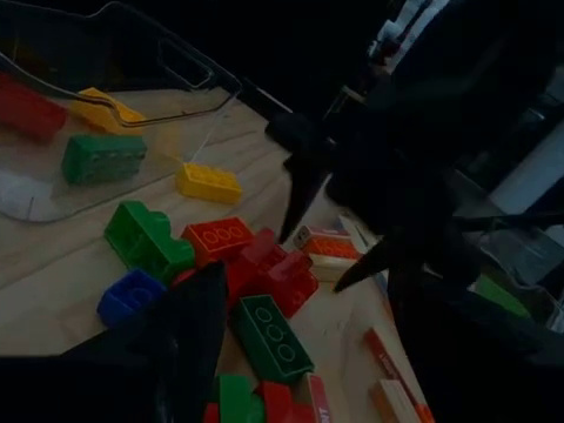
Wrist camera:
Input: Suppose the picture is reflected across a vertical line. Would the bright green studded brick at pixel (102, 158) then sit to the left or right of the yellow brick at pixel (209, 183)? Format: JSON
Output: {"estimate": "right"}
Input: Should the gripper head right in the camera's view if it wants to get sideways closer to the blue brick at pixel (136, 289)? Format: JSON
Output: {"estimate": "no"}
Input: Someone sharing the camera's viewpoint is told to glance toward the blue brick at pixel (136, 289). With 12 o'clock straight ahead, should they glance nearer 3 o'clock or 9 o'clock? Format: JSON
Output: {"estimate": "9 o'clock"}
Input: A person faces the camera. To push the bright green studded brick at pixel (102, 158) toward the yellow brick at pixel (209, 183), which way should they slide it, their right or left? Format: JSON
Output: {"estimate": "left"}
